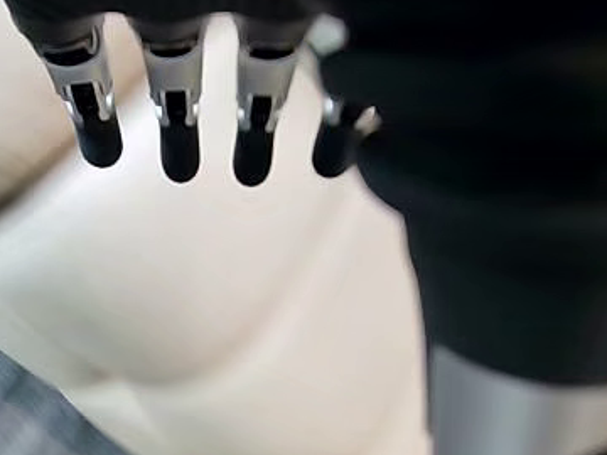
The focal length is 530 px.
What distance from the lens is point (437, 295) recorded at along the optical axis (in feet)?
0.225

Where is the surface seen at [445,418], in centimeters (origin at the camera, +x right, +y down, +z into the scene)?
(2.1, 2.8, 7.8)

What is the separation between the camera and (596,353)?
2.46 inches

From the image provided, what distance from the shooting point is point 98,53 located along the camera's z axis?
0.138m

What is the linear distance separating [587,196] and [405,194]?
0.060 feet

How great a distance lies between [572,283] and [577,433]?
0.024m

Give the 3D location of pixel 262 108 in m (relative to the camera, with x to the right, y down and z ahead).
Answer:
(-0.013, -0.037, 0.168)

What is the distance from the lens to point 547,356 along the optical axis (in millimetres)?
64

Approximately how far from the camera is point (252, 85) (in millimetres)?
157

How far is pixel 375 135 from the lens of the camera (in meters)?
0.068

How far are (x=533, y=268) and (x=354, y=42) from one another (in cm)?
3.2

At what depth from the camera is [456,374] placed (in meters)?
0.073

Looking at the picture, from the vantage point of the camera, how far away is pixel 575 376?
0.064 m

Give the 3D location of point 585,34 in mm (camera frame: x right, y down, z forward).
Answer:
(25, -17, 50)

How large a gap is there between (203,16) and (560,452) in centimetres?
8.2

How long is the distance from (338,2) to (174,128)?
0.140 meters

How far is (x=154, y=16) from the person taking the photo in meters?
0.085

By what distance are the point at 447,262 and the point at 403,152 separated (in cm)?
1.4
